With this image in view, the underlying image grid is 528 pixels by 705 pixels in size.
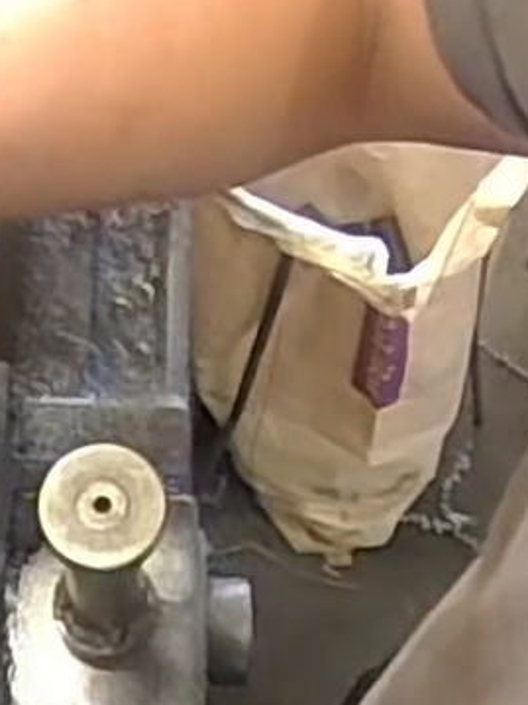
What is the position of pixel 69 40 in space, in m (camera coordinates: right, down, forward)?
(-0.054, -0.087, 0.348)

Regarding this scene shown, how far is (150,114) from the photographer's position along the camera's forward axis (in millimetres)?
364

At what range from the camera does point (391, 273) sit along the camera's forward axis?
1.057 metres

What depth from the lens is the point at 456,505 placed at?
1.501 m

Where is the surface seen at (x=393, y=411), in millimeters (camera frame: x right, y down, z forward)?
(121, 54, 1255)

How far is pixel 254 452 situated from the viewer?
1385 millimetres

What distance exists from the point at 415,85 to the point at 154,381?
25.4cm

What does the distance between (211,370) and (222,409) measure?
57 mm

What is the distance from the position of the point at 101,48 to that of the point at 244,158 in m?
0.059

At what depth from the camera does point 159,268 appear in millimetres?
613

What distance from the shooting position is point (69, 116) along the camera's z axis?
1.164ft

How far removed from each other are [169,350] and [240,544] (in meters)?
0.890

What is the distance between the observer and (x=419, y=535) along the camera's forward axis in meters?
1.491

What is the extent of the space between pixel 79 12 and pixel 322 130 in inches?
3.34

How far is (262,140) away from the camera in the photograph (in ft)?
1.258

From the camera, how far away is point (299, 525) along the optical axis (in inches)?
56.68

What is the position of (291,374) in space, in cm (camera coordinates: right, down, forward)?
(2.6, 2.0, 128.5)

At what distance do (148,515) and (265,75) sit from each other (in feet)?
0.474
